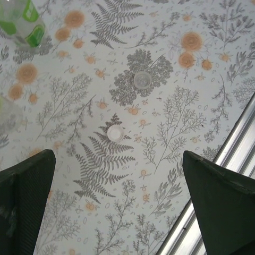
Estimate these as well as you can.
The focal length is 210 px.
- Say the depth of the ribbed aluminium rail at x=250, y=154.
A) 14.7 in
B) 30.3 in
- A
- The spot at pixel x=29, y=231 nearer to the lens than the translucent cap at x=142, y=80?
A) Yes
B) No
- A
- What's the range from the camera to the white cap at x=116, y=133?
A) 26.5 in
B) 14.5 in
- B
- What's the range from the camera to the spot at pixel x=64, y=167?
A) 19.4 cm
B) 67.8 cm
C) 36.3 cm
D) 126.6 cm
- C
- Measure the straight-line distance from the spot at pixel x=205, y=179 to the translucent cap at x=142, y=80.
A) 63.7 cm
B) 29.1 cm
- B
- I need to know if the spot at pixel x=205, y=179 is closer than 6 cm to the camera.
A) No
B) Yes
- A
